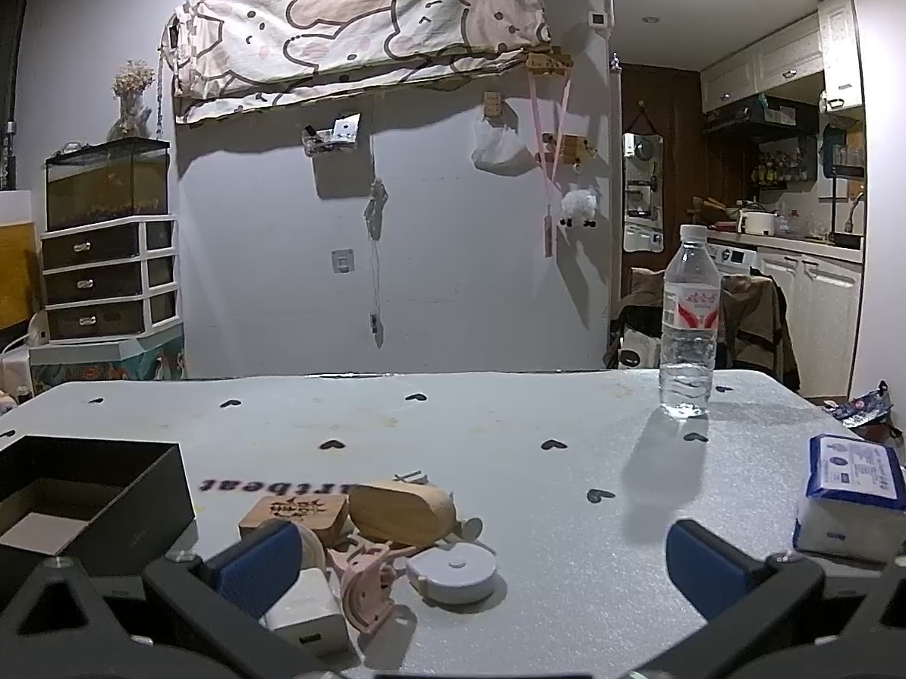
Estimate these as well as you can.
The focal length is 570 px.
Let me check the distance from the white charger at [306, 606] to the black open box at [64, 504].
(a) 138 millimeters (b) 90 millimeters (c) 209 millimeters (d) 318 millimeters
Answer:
d
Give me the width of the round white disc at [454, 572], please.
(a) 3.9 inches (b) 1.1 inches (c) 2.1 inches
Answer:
c
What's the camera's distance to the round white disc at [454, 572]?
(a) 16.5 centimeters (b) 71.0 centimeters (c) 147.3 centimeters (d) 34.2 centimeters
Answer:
d
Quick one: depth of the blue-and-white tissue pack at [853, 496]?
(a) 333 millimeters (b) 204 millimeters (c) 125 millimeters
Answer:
a
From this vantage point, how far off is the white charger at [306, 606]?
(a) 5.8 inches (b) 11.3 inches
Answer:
b
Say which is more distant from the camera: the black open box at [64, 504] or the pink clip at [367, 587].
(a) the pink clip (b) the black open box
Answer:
b
